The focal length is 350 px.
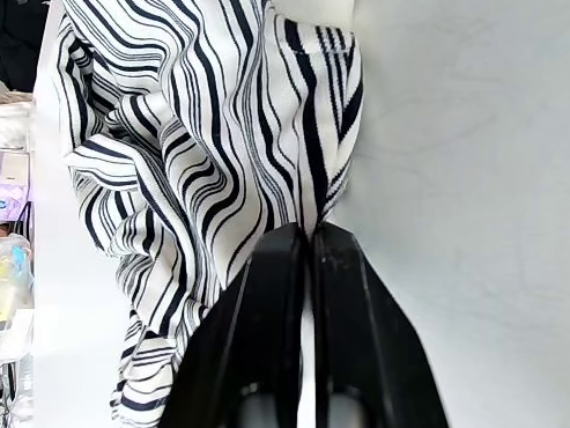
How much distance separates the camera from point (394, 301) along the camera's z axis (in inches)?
2.59

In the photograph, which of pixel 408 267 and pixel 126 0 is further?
pixel 126 0

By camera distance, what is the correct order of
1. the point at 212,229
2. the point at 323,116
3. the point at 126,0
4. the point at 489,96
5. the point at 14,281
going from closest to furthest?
the point at 489,96, the point at 323,116, the point at 212,229, the point at 126,0, the point at 14,281

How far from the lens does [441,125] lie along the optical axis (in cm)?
8.6

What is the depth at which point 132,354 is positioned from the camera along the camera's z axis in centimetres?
16.9

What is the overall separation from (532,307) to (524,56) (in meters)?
0.06

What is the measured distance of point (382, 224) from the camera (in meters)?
0.10

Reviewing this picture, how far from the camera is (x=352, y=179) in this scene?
0.327ft

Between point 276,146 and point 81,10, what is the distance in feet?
0.50

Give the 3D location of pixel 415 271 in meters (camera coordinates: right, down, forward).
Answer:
(0.035, 0.015, 0.090)

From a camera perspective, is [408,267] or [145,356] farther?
[145,356]

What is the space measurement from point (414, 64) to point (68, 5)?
18.6cm

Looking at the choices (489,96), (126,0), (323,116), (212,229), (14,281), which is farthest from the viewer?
(14,281)

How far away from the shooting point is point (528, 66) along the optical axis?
0.239 ft

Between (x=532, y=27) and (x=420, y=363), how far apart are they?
76 mm

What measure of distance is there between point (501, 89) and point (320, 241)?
5.4 cm

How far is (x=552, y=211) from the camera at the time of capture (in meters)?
0.07

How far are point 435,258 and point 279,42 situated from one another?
8.2 cm

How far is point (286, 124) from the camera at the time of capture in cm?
10.8

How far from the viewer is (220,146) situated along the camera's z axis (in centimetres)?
13.9

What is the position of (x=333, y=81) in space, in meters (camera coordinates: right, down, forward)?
(0.014, -0.039, 0.103)

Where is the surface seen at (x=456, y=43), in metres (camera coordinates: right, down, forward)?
(0.043, -0.043, 0.084)

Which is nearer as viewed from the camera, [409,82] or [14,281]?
[409,82]
